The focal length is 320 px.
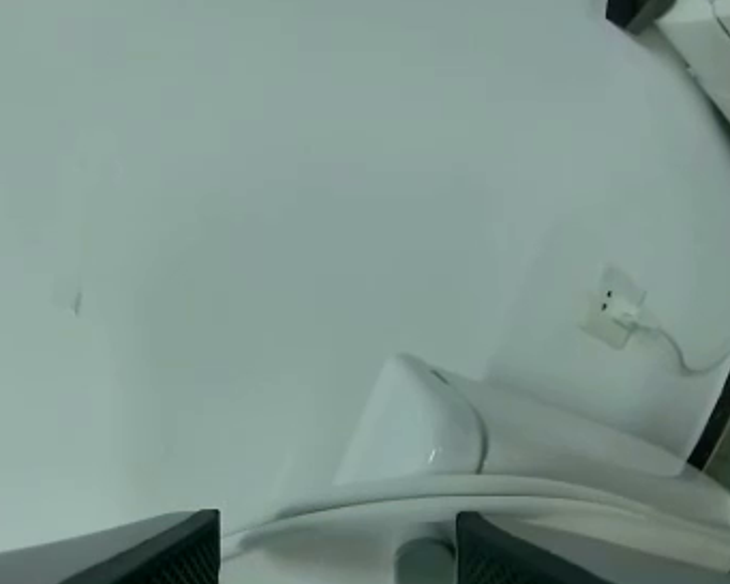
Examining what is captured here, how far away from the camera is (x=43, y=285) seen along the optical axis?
0.898ft

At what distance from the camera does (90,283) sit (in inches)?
11.10

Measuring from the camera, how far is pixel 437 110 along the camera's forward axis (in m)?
0.31

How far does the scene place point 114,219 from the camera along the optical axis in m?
0.28

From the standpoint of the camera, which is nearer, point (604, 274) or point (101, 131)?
point (101, 131)

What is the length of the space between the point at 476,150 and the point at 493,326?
0.18 metres

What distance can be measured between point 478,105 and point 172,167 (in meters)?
0.31

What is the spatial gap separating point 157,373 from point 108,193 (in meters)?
0.20

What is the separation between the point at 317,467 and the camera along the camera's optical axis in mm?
316

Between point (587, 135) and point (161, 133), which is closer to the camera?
point (161, 133)

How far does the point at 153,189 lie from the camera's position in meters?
0.29

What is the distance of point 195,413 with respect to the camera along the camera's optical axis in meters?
0.30

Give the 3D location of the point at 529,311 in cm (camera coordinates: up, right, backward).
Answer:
(-1.6, 17.7, -33.4)

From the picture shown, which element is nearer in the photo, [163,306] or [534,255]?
[163,306]

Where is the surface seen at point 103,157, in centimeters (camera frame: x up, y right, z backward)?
(15.5, -26.6, -27.7)

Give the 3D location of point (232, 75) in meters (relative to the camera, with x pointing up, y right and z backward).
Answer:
(0.220, -0.124, -0.287)

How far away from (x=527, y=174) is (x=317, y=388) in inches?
12.24

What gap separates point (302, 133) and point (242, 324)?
0.19 m

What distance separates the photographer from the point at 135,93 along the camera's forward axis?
276 millimetres

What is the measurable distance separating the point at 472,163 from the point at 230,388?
1.095 ft

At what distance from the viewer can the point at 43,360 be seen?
277 mm
